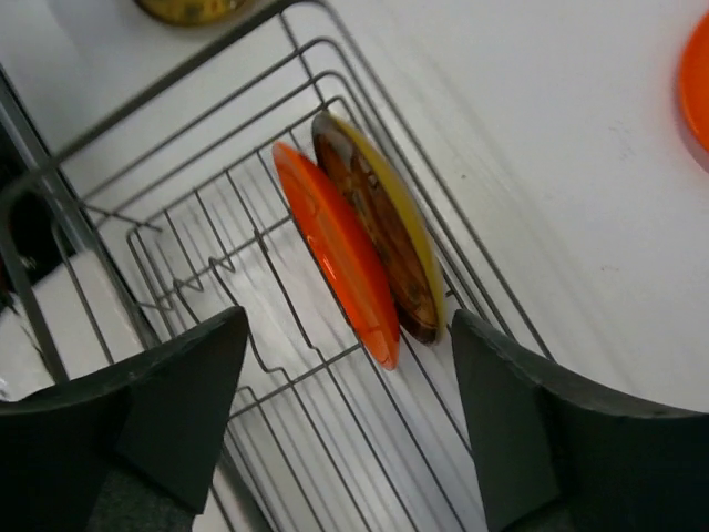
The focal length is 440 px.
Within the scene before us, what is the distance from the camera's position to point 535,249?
1.027 ft

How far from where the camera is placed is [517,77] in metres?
0.323

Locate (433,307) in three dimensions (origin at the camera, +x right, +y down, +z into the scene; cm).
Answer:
(3.3, 2.1, 20.7)

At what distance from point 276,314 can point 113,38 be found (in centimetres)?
29.6

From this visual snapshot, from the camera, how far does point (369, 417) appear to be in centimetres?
32.7

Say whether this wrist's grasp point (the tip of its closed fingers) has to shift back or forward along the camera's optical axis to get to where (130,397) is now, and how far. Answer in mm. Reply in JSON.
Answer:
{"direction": "back", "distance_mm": 72}

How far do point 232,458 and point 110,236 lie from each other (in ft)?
0.713

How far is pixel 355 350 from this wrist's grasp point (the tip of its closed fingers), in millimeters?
189

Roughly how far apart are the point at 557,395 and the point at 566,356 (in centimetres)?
25.8

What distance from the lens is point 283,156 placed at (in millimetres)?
233

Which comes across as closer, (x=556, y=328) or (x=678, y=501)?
(x=678, y=501)

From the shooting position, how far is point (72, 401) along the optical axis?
70 mm

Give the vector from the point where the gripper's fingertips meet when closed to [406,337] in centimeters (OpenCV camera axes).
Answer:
(3.7, 3.7, 17.6)

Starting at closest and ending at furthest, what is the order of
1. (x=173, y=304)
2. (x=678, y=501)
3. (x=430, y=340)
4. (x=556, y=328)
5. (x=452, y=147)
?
(x=678, y=501), (x=430, y=340), (x=556, y=328), (x=452, y=147), (x=173, y=304)

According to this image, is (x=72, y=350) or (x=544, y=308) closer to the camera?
(x=544, y=308)

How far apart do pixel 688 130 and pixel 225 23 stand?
0.370 meters

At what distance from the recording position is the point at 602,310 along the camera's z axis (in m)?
0.302

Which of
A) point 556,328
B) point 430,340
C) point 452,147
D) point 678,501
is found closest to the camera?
point 678,501

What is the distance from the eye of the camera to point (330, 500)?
1.078 feet

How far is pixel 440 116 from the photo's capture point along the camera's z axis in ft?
1.090

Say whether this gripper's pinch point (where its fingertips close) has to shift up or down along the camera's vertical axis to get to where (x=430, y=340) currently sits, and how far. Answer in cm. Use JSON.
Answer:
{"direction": "down", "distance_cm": 2.2}

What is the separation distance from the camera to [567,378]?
0.087 meters

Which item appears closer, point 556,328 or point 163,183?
point 556,328

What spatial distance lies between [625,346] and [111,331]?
1.323 ft

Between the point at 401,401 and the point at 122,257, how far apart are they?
0.267m

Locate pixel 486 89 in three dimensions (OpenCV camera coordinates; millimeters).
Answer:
(92, -131, 327)

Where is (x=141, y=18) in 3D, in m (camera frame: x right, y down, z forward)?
(-0.201, -0.221, 0.388)
